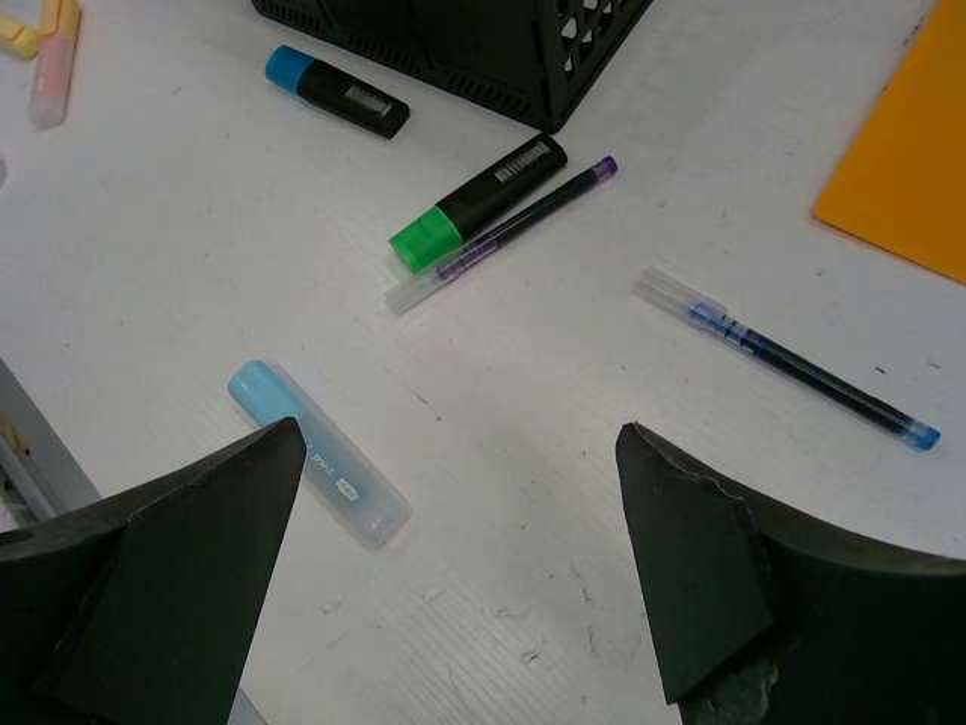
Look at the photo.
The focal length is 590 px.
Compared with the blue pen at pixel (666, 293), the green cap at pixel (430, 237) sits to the left in the photo.
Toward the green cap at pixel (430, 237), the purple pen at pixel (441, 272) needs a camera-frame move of 0.006 metres left, 0.018 metres up and 0.001 metres back.
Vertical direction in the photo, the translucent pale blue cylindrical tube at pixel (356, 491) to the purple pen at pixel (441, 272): up.
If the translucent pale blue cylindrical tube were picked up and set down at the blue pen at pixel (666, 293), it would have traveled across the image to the right.
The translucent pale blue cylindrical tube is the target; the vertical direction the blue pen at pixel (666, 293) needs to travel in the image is down.
